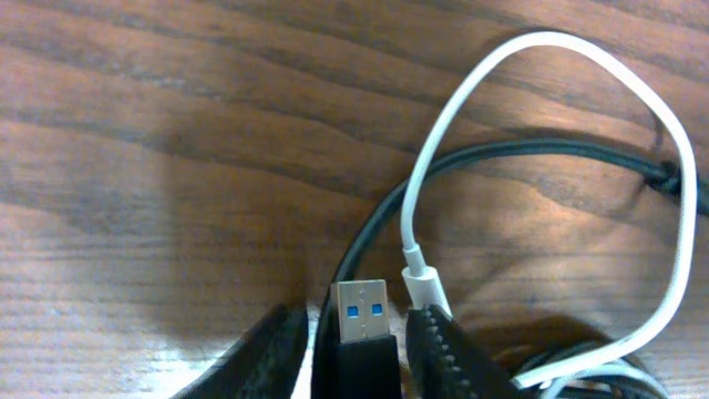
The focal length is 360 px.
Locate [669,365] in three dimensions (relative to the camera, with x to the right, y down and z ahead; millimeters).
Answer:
(115, 61, 131)

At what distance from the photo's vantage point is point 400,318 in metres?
0.105

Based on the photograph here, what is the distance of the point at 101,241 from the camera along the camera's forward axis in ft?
0.280

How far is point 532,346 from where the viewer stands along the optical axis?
0.383 feet

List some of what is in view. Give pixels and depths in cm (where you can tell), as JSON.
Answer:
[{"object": "white cable", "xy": [553, 39]}, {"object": "black USB plug", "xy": [360, 326], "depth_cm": 8.5}, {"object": "black cable", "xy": [532, 150]}]

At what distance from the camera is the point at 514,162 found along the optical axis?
0.104 metres

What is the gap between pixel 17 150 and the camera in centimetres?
7.9

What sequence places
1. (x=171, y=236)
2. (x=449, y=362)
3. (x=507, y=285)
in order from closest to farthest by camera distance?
(x=449, y=362) → (x=171, y=236) → (x=507, y=285)

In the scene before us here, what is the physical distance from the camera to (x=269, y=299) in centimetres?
9.6

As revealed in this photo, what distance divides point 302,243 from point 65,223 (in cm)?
5.5

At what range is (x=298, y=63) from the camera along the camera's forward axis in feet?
0.286

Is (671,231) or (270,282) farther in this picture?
(671,231)

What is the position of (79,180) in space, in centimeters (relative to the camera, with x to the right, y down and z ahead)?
(-6.4, -0.5, 8.2)

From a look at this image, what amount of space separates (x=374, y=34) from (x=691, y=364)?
0.164 meters

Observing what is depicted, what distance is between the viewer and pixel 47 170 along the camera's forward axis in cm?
8.0

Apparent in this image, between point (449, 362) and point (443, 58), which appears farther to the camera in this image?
point (443, 58)

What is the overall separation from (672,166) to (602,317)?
5.4 cm

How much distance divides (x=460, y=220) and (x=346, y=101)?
0.152 ft
